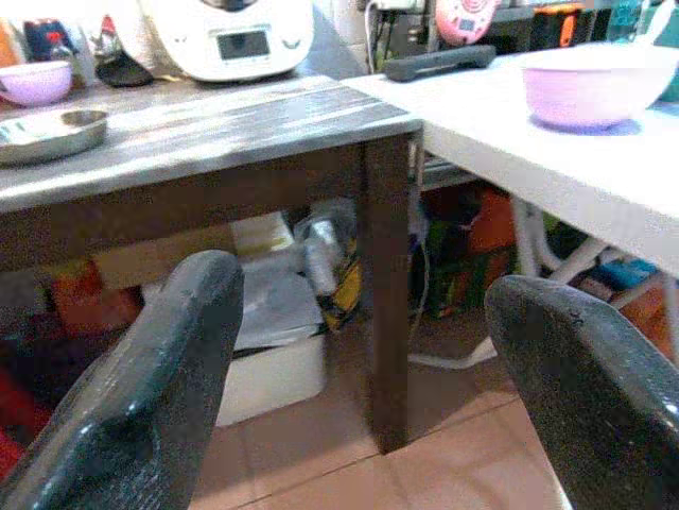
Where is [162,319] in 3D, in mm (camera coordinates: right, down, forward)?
(-29, 11, 70)

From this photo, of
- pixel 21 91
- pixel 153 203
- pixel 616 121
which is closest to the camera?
pixel 616 121

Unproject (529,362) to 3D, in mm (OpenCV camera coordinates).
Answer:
(38, 22, 87)

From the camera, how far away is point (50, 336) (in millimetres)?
1026

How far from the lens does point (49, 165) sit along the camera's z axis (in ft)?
1.61

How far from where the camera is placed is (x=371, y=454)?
0.94m

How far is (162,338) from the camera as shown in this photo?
6.6cm

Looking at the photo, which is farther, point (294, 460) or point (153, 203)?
point (294, 460)

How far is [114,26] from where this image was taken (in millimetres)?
906

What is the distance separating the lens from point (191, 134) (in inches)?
21.74

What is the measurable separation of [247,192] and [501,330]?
0.46 m

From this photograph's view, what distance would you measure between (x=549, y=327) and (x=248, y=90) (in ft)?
2.54

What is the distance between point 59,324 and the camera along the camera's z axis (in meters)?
1.04

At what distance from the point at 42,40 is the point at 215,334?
108.8 cm

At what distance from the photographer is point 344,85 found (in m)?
0.78

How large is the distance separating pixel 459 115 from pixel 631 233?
28.3cm

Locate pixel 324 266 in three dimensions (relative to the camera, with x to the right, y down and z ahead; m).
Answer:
(-0.048, 0.030, 1.092)

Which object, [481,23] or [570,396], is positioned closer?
[570,396]

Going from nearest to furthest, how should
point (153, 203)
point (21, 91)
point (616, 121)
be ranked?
point (616, 121) → point (153, 203) → point (21, 91)

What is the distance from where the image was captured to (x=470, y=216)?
3.459ft

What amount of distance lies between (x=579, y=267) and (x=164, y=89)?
0.82 meters

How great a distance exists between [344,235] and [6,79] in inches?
30.02

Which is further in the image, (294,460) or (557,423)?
(294,460)
